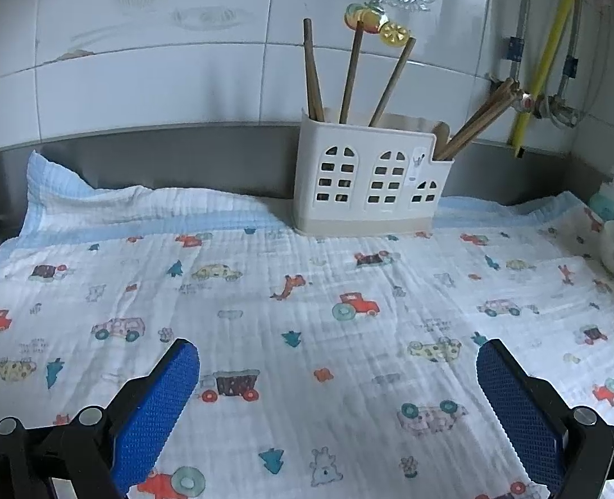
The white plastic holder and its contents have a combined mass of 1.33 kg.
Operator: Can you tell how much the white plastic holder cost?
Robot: No, I can't tell its price from the photo.
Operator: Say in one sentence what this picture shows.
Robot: It shows my open gripper over a printed cloth, with a white holder of wooden sticks standing against a tiled wall.
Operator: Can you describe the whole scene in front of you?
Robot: A white cloth with a pale blue border and a print of vehicles, trees and animals covers the surface in front of my two gripper fingers. Toward the back stands a white plastic holder with cut-out openings, holding several brown wooden sticks that look like chopsticks. Behind it is a white tiled wall, with some pipes and a yellow tube at the right.
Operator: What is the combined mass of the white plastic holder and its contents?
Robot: 1.33 kg
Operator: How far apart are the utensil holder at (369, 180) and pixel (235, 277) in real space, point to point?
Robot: 183mm
